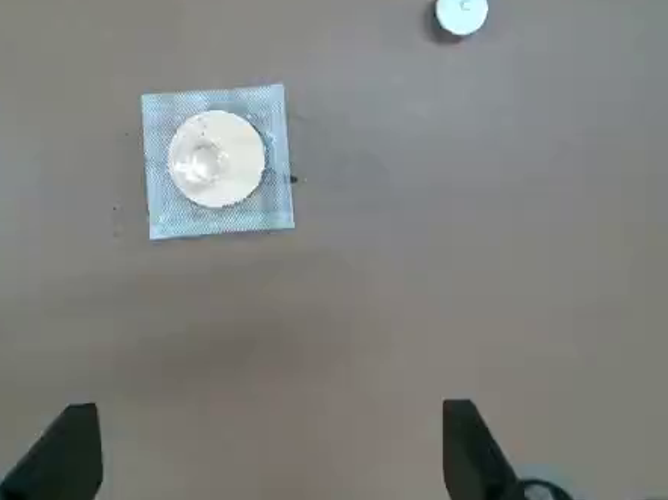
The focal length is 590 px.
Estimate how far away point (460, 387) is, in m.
0.644
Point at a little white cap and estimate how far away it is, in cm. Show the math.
Position in the image: (460, 8)
Endpoints: (436, 9), (487, 9)
Span in pixels = 487 - 436 = 51 px
True span ≈ 5.1 cm
Depth = focal length · true span / span in pixels = 590 · 5.1 / 51 = 59.0 cm
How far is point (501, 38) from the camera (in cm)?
62.3
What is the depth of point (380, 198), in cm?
63.4
